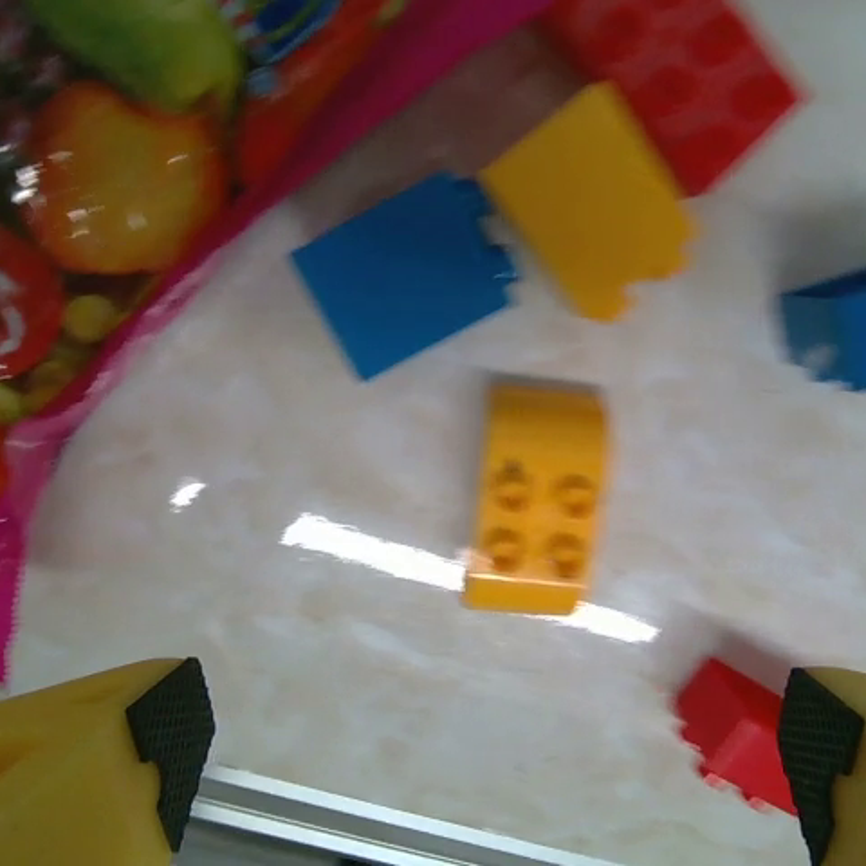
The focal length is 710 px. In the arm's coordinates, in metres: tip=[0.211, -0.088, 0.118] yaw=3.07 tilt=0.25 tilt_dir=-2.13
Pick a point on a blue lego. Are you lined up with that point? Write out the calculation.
Blue lego: pixel (412, 271)
Where the gripper would land: (449, 476)
Offset right in the picture ≈ -0.009 m
Offset up in the picture ≈ 0.055 m
Picture right, in the arm's axes = (cos(yaw), sin(yaw)) = (cos(3.07), sin(3.07)) = (-0.997, 0.072)
Picture up, in the arm's axes = (-sin(yaw), cos(yaw)) = (-0.072, -0.997)
Move = offset right * picture right + offset up * picture up = -0.009 * (-0.997, 0.072) + 0.055 * (-0.072, -0.997) = (0.005, -0.055) m
New position = tip + move = (0.211, -0.088) + (0.005, -0.055) = (0.216, -0.143) m
Length of the move = sqrt(0.005^2 + (-0.055)^2) = 0.055 m
Lined up (within 0.02 m)? 0.055 >= 0.02, so no
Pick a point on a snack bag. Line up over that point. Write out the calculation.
Snack bag: pixel (107, 139)
Where the gripper would land: (449, 476)
Offset right in the picture ≈ -0.066 m
Offset up in the picture ≈ 0.079 m
Picture right, in the arm's axes = (cos(yaw), sin(yaw)) = (cos(3.07), sin(3.07)) = (-0.997, 0.072)
Picture up, in the arm's axes = (-sin(yaw), cos(yaw)) = (-0.072, -0.997)
Move = offset right * picture right + offset up * picture up = -0.066 * (-0.997, 0.072) + 0.079 * (-0.072, -0.997) = (0.060, -0.084) m
New position = tip + move = (0.211, -0.088) + (0.060, -0.084) = (0.271, -0.172) m
Length of the move = sqrt(0.060^2 + (-0.084)^2) = 0.103 m
Already lined up (within 0.02 m)? 0.103 >= 0.02, so no
